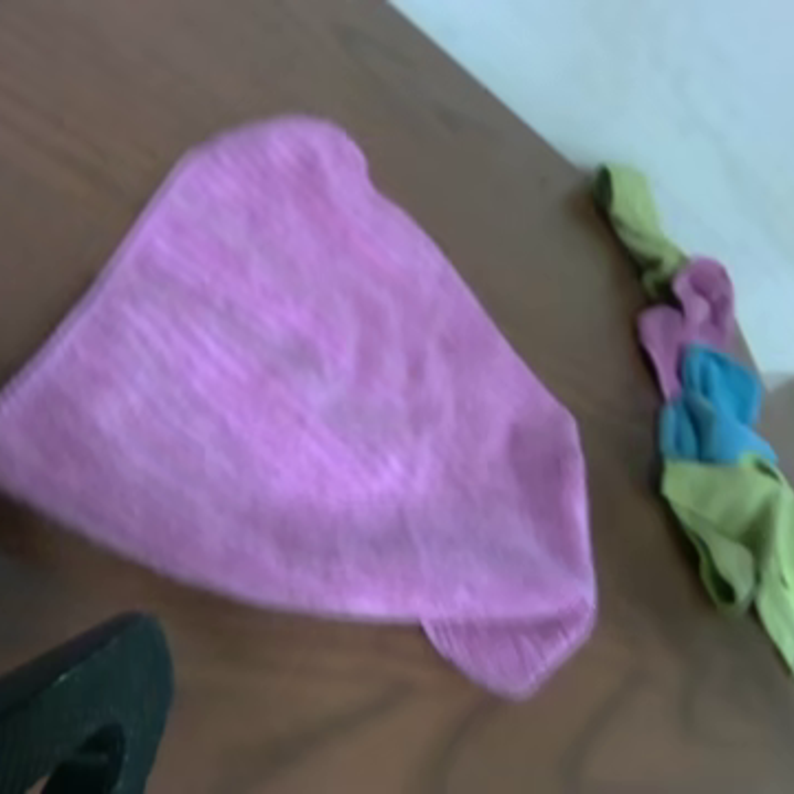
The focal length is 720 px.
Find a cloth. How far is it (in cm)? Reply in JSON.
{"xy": [279, 420], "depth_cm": 28.3}
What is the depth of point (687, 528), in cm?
56.4
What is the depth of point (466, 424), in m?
0.395
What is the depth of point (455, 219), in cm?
50.3
